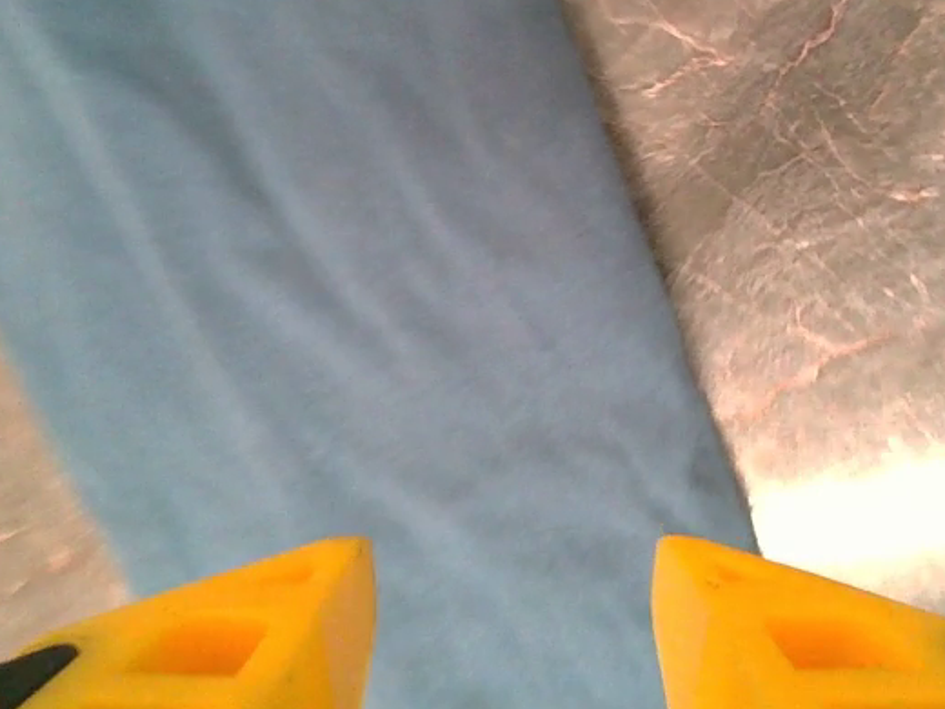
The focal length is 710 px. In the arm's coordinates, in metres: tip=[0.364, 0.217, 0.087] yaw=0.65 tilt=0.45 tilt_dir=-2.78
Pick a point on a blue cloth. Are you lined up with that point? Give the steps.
Blue cloth: at (268, 153)
Spot straight below the gripper: (649, 368)
Gap right in the image ≈ -0.098 m
Gap up in the image ≈ 0.042 m
Image right, in the arm's axes = (cos(yaw), sin(yaw)) = (cos(0.65), sin(0.65)) = (0.796, 0.605)
Image up, in the arm's axes = (-sin(yaw), cos(yaw)) = (-0.605, 0.796)
Move = gap right · image right + gap up · image up = -0.098 · (0.796, 0.605) + 0.042 · (-0.605, 0.796) = (-0.103, -0.026) m
New position = tip + move = (0.364, 0.217) + (-0.103, -0.026) = (0.261, 0.191) m
Distance to move = √((-0.103)² + (-0.026)²) = 0.106 m
Lined up (within 0.02 m)? 0.106 ≥ 0.02, so no
